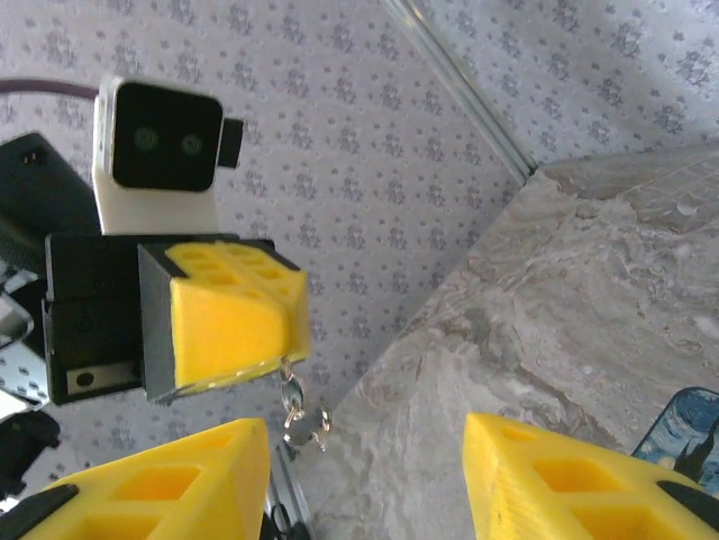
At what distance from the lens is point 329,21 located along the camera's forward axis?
73.1cm

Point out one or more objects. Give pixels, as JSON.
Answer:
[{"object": "small metal ring", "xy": [294, 396]}]

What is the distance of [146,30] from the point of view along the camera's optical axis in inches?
25.34

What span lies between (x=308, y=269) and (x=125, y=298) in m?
0.621

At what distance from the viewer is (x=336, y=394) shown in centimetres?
82.6

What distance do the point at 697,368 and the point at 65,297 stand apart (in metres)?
0.468

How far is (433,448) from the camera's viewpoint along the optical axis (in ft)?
1.768

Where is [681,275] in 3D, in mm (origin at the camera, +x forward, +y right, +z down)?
(457, 337, 6)

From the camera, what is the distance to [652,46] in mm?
514

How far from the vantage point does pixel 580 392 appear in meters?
0.449

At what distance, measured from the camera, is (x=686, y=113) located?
54.4 cm

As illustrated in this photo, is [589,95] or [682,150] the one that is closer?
[682,150]

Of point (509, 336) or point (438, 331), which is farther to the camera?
point (438, 331)

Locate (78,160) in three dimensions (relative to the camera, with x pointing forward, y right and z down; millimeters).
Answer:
(634, -414, -159)

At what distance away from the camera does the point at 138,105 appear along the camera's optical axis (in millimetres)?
157

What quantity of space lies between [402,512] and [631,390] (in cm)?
28.2

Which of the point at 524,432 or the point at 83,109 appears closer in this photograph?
the point at 524,432

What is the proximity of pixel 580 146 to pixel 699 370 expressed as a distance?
464 mm
